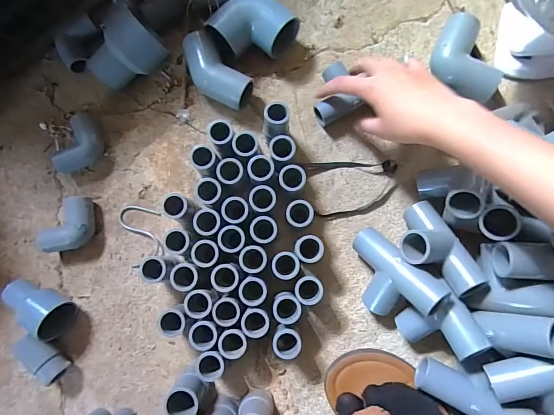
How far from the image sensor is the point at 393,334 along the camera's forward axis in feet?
1.313

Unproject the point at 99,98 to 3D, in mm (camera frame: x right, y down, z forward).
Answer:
(-226, -139, 450)

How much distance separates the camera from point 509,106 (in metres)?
0.419

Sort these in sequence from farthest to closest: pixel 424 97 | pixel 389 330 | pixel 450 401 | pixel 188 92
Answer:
1. pixel 188 92
2. pixel 389 330
3. pixel 450 401
4. pixel 424 97

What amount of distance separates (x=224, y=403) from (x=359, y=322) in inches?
6.81

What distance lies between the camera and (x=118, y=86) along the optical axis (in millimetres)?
429

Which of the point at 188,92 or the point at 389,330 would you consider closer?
the point at 389,330

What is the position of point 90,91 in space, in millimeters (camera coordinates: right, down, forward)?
(-237, -148, 450)

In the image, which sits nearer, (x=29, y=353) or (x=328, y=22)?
(x=29, y=353)

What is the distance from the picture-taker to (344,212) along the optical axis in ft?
1.377

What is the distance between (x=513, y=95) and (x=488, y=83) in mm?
63

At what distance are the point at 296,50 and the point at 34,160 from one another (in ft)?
1.170

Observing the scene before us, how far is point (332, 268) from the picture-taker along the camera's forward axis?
411mm

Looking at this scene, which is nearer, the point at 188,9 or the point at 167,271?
the point at 167,271

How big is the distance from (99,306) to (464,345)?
0.392 metres

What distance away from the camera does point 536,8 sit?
32.7 cm

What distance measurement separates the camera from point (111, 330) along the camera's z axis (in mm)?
408

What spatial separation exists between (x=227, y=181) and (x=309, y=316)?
0.588ft

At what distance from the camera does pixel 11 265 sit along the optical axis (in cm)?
42.7

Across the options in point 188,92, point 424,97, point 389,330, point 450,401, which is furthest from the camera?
point 188,92

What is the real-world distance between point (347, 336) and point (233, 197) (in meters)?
0.204

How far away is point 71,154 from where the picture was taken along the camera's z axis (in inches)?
16.11

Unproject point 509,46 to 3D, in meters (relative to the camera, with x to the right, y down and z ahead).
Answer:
(0.287, -0.199, 0.437)
